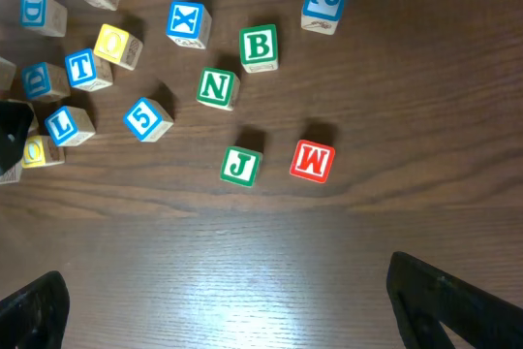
Suppose the picture is mirrored top-to-bottom. Is the yellow cube at (117,47) then to the right or left of the green picture cube at (257,37)?
left
Taking x as the pixel column, increasing rightward, which object would argmin over x return: the green-topped cube at (218,85) or the yellow cube at (117,47)?
the yellow cube
